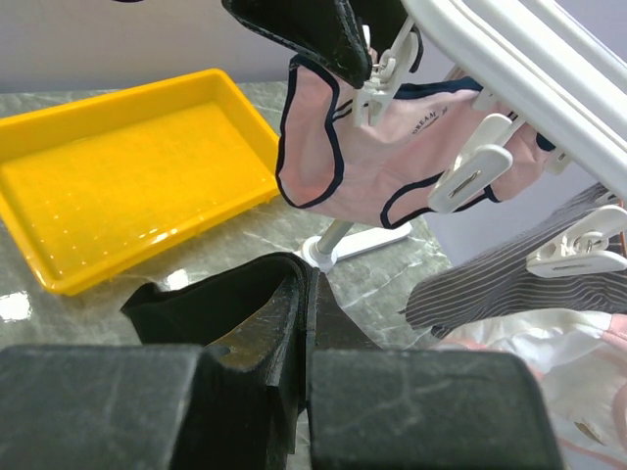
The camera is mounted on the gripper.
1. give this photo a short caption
laundry clipped to a white hanger
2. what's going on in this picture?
a gripper with dark jaws is near a white drying rack with clips holding pink, striped and other garments, with a yellow tray on the grey marbled floor behind.
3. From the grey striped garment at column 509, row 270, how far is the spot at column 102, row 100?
That's roughly 56.7 centimeters.
